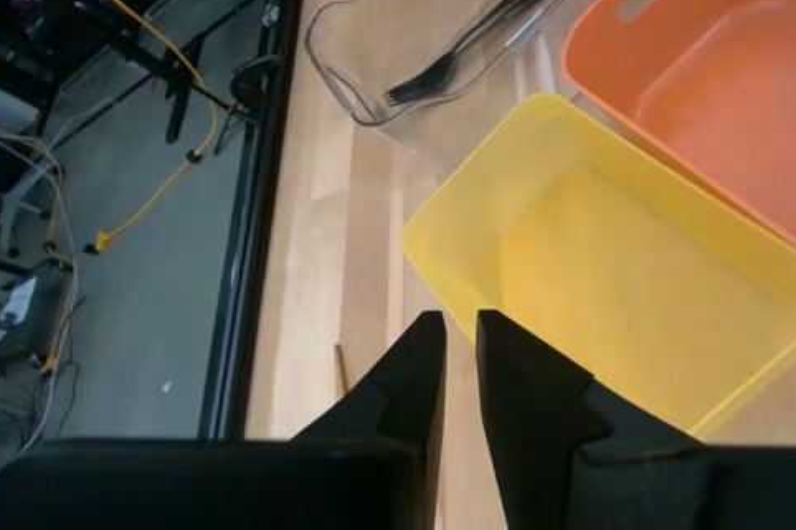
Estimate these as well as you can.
Question: What sign is the yellow tray at (570, 238)'s horizontal offset from centre if leftward counts as positive, positive or negative?
Answer: Negative.

Question: With columns numbered from the right edge, is the column shift that would bring the yellow tray at (570, 238) to the centre positive or negative?
Answer: Positive.

